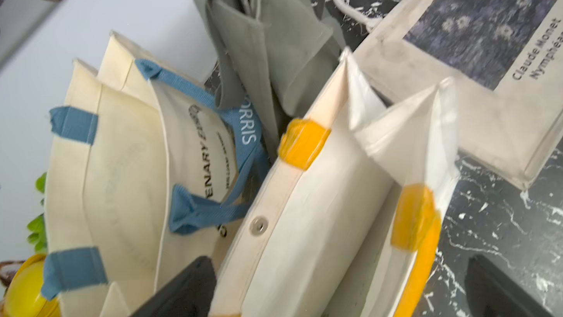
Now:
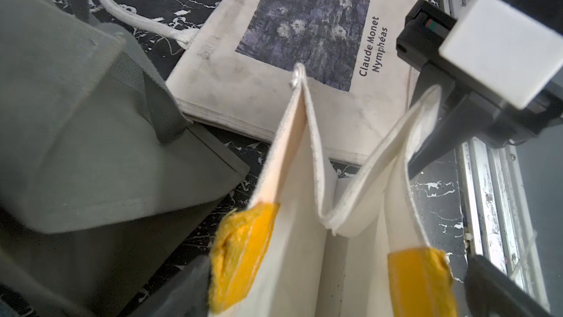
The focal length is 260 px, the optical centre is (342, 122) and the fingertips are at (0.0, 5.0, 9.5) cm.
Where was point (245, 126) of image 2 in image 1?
[392, 96]
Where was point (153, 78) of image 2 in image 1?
[342, 50]
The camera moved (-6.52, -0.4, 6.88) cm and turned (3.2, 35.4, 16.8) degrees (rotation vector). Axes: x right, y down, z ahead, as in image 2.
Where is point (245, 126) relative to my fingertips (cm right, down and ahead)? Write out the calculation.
Same point in image 1: (392, 96)
Lens distortion: small
Without the rotation = (392, 96) rotated by (-3.2, -35.4, -16.8) degrees = (217, 120)
Shift in x = 217 - 245 = -28 px
Pixels from centre = 217 - 342 = -125 px
Depth = (focal length × move right - pixels from centre × move ahead) / shift = (260 × (-6.52) - (-125) × 6.88) / (-28) = (-1695.2 - (-860)) / (-28) = -835.2 / (-28) = 29.8 cm
Right of the camera = (x - centre x) × depth / focal length = (245 - 342) × 29.8 / 260 = -11.1 cm
Down from the camera = (y - centre y) × depth / focal length = (126 - 122) × 29.8 / 260 = 0.5 cm
From the fingertips = (right, down, depth) - fingertips = (-11.1, 0.5, 29.8) - (0.0, 5.0, 9.5) = (-11.1, -4.5, 20.3) cm
Between the fingers? no
